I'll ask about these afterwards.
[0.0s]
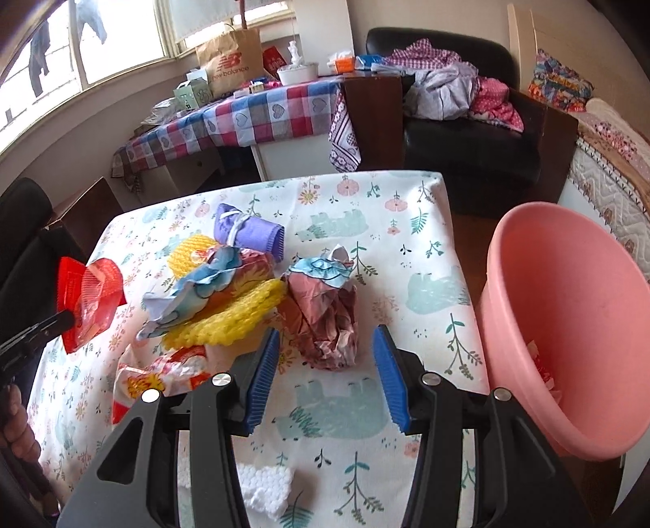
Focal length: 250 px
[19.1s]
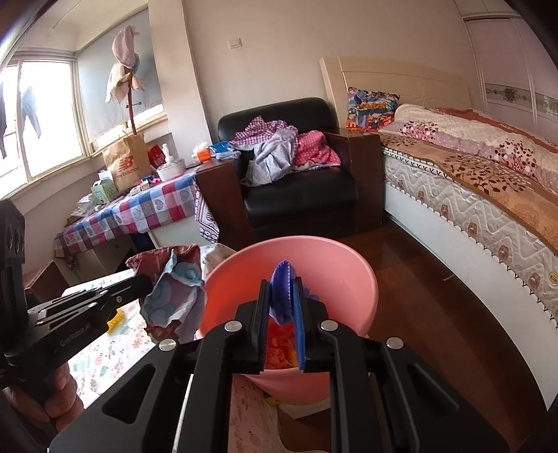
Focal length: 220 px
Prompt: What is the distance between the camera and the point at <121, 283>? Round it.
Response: 0.14 meters.

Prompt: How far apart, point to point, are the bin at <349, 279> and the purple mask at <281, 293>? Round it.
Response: 0.21 meters.

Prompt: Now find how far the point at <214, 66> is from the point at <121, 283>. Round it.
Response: 1.71 meters.

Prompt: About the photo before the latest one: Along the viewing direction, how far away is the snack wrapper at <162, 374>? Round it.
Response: 0.11 meters.

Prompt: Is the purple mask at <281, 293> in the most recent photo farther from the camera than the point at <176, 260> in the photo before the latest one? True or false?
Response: False.

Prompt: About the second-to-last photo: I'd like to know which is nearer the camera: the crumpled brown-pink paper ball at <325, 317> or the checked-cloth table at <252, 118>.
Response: The crumpled brown-pink paper ball.

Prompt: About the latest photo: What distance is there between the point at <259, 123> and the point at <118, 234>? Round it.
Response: 1.13 meters.

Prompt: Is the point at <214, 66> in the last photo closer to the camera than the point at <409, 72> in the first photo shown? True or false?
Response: False.

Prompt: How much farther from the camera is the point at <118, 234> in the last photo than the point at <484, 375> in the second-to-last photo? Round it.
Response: 0.89 meters.

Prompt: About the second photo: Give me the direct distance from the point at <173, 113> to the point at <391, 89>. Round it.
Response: 1.70 meters.

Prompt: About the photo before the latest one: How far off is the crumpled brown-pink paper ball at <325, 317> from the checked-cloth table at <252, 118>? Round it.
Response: 0.92 meters.

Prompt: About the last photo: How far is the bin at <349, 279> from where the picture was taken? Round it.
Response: 0.30 meters.

